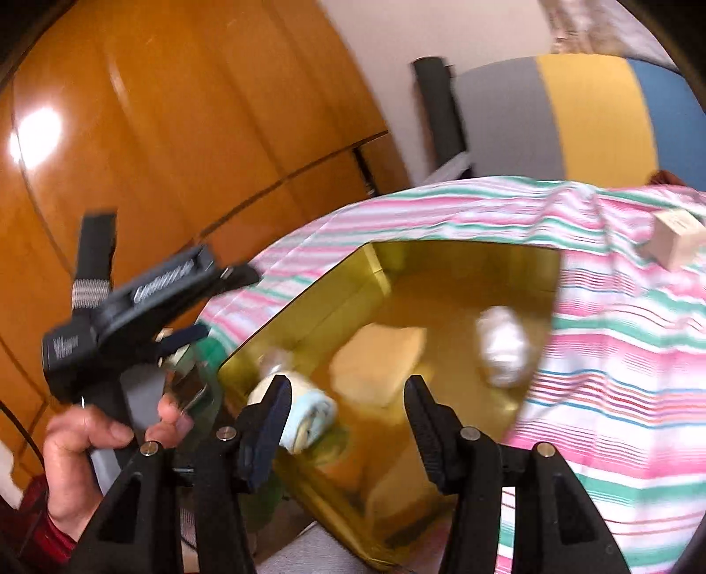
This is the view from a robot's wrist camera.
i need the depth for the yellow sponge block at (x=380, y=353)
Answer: Close to 214 mm.
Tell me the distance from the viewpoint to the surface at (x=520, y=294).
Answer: It's roughly 239 mm from the lens.
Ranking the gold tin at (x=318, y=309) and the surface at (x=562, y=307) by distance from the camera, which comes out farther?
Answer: That's the gold tin at (x=318, y=309).
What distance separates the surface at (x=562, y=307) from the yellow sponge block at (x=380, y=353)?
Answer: Roughly 184 mm in a straight line.
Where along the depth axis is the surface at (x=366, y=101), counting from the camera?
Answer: Close to 1089 mm.
